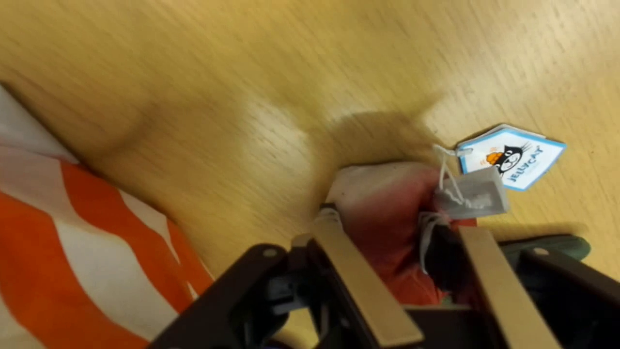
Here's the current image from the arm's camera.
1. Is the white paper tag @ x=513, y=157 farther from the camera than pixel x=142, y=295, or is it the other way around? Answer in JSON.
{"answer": "white paper tag @ x=513, y=157"}
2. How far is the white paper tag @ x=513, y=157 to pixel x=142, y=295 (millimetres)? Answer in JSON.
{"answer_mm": 176}
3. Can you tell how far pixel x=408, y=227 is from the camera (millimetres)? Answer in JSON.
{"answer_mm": 152}
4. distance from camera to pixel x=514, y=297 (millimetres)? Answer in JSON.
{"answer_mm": 90}
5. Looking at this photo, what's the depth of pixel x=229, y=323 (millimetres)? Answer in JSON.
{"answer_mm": 83}
